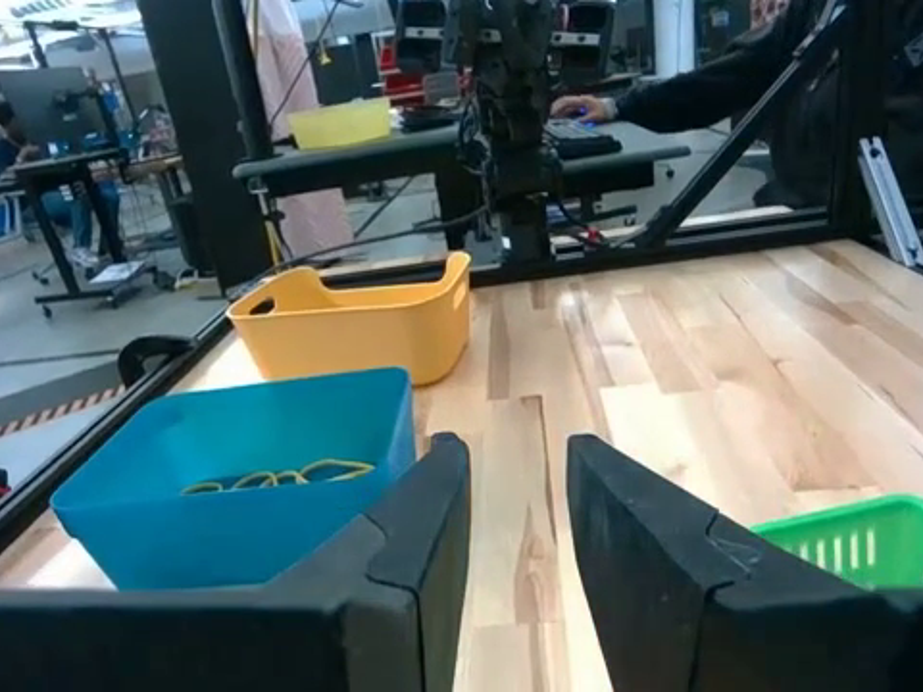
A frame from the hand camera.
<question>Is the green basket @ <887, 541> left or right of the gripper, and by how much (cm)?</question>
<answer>15.7 cm to the right, more or less.</answer>
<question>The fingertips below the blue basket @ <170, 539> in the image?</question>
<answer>No.</answer>
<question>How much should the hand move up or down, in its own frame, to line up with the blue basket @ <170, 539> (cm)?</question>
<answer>Move the gripper 14.7 cm down.</answer>
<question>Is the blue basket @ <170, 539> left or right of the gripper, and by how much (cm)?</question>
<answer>16.4 cm to the left, more or less.</answer>
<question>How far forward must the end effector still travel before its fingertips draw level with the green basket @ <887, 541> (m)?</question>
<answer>Approximately 0.107 m.</answer>
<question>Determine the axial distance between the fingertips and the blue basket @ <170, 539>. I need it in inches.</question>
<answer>I'd say 6.8 in.</answer>
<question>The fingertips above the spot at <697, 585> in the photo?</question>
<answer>Yes.</answer>
